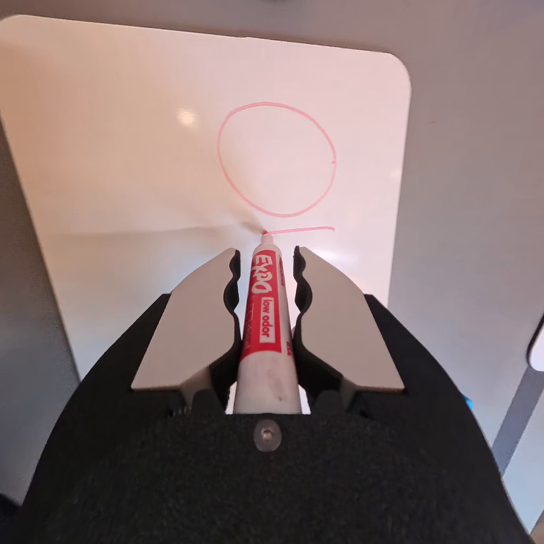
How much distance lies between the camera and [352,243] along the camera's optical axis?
18.1 centimetres

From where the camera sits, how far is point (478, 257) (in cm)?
21.7

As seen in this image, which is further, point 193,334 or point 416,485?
point 193,334

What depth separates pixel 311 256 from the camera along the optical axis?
119mm

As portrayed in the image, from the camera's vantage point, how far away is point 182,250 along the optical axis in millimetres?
151

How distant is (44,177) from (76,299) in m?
0.070

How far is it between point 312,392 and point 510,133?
0.833 feet

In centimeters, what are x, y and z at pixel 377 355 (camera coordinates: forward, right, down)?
(7.1, 3.1, 2.4)

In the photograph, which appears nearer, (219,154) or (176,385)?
(176,385)

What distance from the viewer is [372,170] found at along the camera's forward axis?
0.169m

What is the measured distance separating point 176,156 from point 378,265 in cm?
16.2

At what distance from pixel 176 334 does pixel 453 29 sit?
246 millimetres

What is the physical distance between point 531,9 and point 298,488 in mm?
306

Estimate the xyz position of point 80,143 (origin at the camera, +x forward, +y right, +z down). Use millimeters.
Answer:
(123, -102, -68)

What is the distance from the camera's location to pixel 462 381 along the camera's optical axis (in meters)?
0.259

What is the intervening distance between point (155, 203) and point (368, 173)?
0.469 ft

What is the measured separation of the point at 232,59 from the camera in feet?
0.426

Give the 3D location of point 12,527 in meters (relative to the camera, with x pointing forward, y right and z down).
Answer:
(0.042, -0.045, 0.044)

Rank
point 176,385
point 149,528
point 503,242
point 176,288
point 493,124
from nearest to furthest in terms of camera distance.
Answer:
point 149,528
point 176,385
point 176,288
point 493,124
point 503,242

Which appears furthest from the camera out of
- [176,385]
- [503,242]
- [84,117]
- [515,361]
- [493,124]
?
[515,361]

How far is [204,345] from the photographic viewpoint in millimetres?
73

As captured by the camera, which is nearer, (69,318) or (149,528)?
(149,528)

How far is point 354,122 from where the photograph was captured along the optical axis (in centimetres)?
15.6
